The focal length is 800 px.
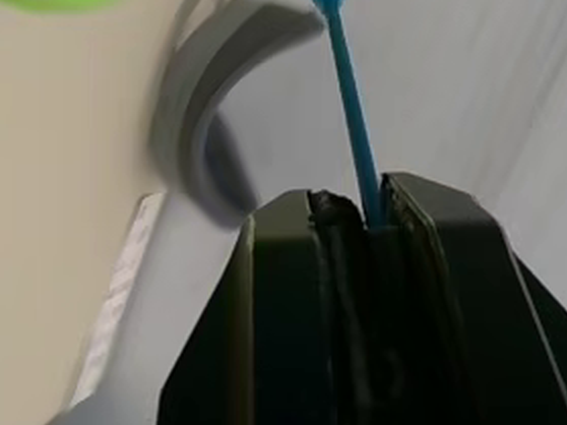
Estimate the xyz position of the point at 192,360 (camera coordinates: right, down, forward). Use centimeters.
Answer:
(-0.8, 1.2, 6.5)

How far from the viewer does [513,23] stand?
1.696 feet

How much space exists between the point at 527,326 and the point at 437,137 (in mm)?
498

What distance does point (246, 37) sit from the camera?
0.46m

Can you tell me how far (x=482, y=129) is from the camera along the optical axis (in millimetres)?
540

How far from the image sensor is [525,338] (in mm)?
63

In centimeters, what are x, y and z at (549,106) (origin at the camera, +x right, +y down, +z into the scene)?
(17.5, -6.9, 52.5)

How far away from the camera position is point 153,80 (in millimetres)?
449

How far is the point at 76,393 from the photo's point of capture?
0.64 meters

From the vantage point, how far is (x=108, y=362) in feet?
2.14

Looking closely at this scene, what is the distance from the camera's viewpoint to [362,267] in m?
0.07

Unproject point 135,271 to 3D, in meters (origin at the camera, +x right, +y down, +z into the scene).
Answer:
(-0.111, 0.044, 0.596)

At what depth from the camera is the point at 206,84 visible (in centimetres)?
46.4
